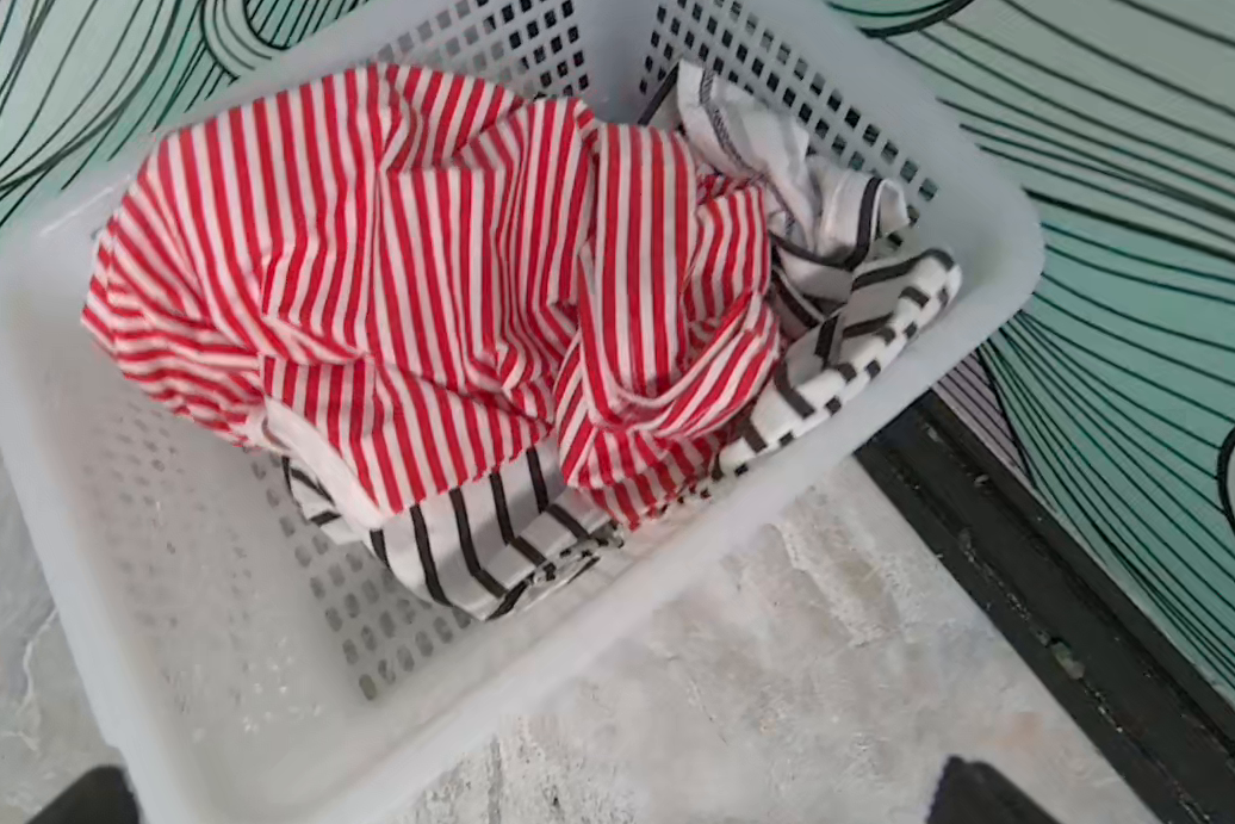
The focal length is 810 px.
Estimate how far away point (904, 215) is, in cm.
31.1
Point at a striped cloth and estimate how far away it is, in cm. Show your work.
Location: (408, 254)
Opposite edges: (104, 232), (767, 373)
Apparent span = sqrt((767 - 104)^2 + (373 - 232)^2) = 678 px
True span: about 25.8 cm
Distance = focal length * true span / apparent span = 810 * 25.8 / 678 = 30.8 cm
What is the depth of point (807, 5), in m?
0.33
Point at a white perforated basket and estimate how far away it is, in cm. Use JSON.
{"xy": [289, 692], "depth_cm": 31.9}
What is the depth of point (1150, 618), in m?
0.36
